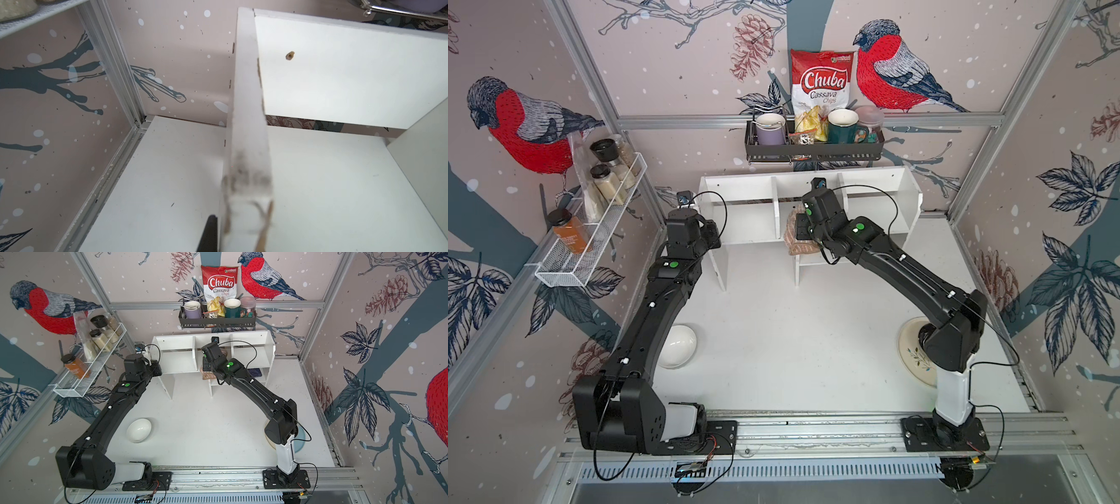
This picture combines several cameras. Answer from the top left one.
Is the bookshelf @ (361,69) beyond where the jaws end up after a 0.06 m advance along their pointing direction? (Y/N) Y
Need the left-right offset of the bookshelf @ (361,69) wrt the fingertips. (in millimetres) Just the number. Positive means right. +110
